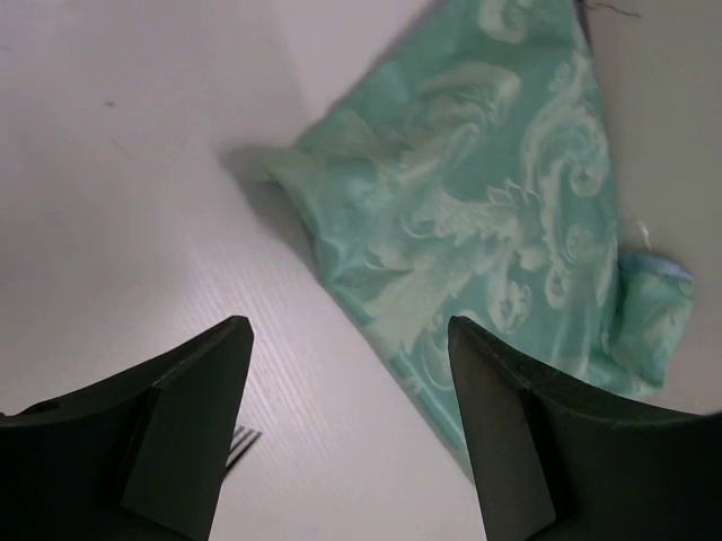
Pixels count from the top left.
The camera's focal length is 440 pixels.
| farther from lens, the surface at column 304, row 92 or the surface at column 205, row 451 | the surface at column 304, row 92 |
| farther from lens, the surface at column 643, row 71 or the mat at pixel column 496, row 215 | the surface at column 643, row 71 |
| farther from lens, the surface at column 680, row 291 or the surface at column 15, row 281 | the surface at column 680, row 291 |
| farther from lens, the surface at column 300, row 450 or the surface at column 456, row 426 | the surface at column 456, row 426 |
